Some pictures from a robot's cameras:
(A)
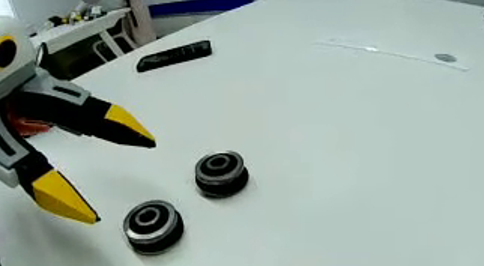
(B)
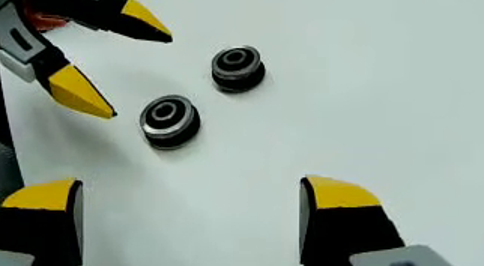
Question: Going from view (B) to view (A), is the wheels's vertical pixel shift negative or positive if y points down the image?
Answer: positive

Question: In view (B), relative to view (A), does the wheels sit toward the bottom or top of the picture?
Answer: top

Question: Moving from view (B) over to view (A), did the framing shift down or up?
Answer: up

